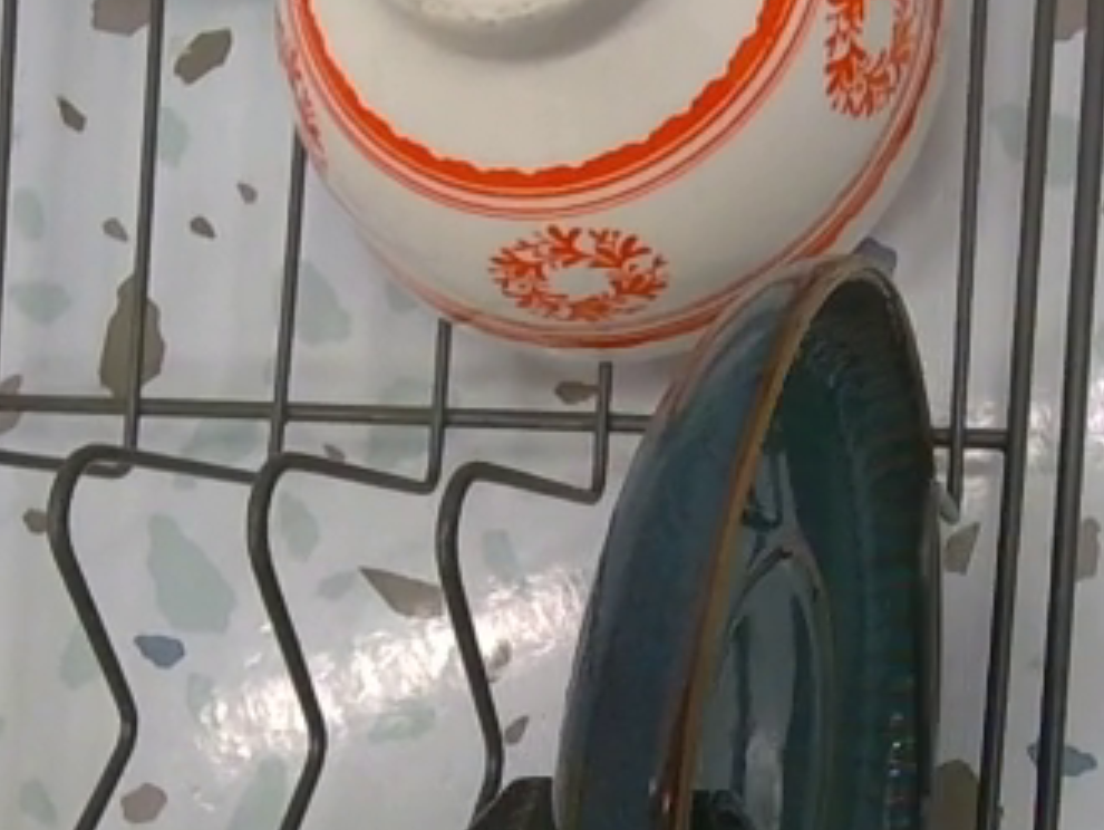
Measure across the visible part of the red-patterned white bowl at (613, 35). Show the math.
Actual size ~ 10.0 cm
Edges: (286, 66), (938, 66)
Apparent size = 938 - 286 = 652 px
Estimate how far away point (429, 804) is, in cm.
25.6
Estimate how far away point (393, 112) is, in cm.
18.6
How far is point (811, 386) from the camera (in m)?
0.179
